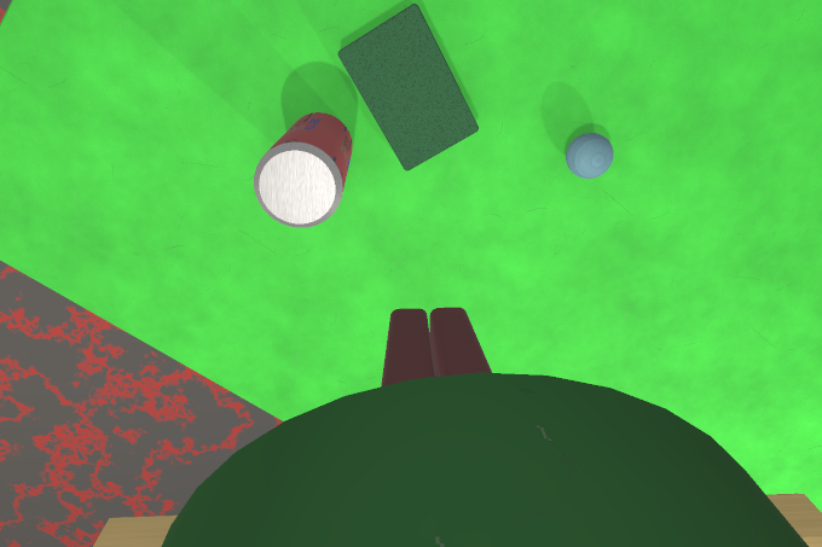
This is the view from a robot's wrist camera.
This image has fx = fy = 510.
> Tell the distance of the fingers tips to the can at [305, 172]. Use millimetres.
202
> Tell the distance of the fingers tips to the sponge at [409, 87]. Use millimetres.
305
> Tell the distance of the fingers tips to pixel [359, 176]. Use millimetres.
333
